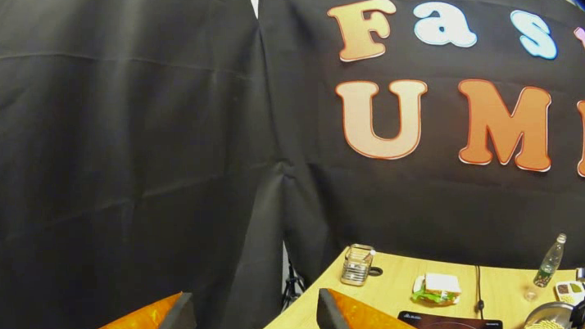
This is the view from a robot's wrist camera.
I'm wondering how far the spot at pixel (x=439, y=177) is from the spot at pixel (x=281, y=55). Measure in cm. Write numbers in words. -> seventy-three centimetres
Along the viewing direction, how far away is the spot at pixel (x=281, y=55) in cm? Write numbers in words. -> ninety-one centimetres
the depth at the spot at pixel (x=266, y=150) in cm? Write numbers in words. -> ninety-three centimetres
With the spot at pixel (x=170, y=119) as zero, what's the depth of the spot at pixel (x=333, y=138) in cm? Write numbers in words. -> thirty-five centimetres
Depth of the spot at pixel (x=460, y=150) from the viewer in cm? Write numbers in words. -> sixty-eight centimetres
Camera distance of the spot at pixel (x=439, y=177) in cm? Write numbers in words. -> seventy-three centimetres
Estimate depth: the spot at pixel (x=360, y=28). Measure in cm. Write numbers in words. -> seventy-seven centimetres
